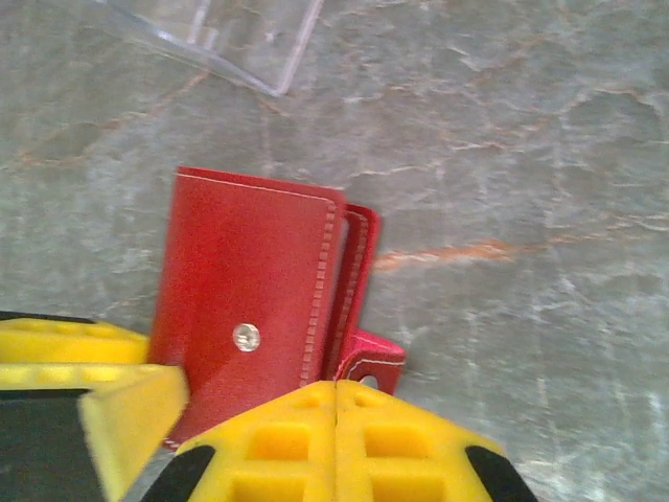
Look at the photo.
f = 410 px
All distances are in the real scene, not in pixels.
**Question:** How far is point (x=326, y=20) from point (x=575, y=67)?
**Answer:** Around 8.3 centimeters.

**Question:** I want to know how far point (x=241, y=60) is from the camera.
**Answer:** Around 15.9 centimeters.

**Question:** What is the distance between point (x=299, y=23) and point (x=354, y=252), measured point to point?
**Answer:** Around 8.7 centimeters.

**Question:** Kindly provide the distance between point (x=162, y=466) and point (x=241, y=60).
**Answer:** Around 17.4 centimeters.

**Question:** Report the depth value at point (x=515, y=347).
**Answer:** Around 12.1 centimeters.

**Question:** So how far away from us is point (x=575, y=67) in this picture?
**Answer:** Around 11.5 centimeters.

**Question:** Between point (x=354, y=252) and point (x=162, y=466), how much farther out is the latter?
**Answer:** Around 4.2 centimeters.

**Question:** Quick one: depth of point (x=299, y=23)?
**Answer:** Around 14.9 centimeters.

